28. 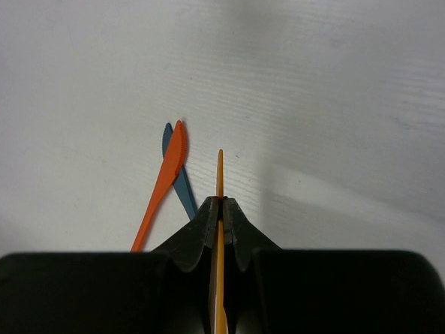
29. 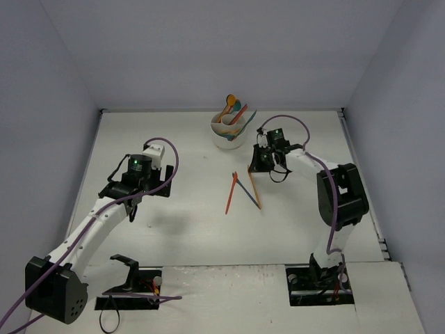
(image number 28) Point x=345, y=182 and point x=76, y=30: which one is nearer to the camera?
point x=345, y=182
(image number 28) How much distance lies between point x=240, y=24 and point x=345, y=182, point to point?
10.7 centimeters
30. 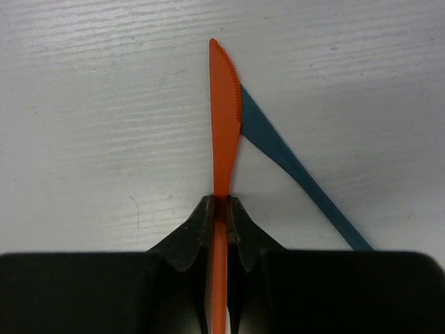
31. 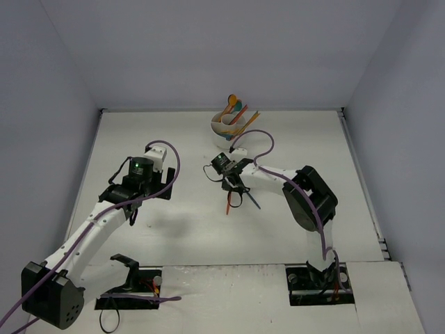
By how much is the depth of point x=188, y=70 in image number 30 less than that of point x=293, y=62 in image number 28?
2.7 centimeters
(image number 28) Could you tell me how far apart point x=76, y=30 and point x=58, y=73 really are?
4.1 centimeters
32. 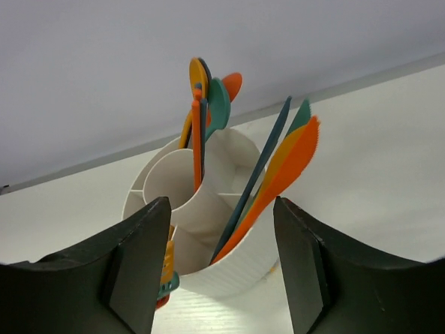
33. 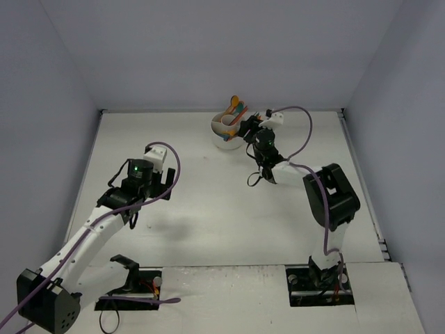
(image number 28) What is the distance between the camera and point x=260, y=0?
15.9 centimeters
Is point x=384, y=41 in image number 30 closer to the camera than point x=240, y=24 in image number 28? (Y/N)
Y
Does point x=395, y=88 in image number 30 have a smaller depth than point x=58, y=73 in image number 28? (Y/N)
Y
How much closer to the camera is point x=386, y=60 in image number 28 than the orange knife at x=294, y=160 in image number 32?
4.2 centimeters
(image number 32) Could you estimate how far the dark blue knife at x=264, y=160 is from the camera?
21.7 centimeters
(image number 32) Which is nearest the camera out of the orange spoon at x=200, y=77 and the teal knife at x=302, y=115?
the teal knife
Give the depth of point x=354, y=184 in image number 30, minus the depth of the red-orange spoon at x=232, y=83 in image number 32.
-12.0 centimeters
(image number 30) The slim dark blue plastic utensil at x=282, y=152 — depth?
14.1 centimeters
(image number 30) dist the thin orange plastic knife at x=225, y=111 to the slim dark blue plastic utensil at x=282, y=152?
3.4 centimeters
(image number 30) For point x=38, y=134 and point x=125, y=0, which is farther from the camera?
point x=38, y=134
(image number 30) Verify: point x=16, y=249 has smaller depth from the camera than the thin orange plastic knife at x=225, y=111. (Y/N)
N
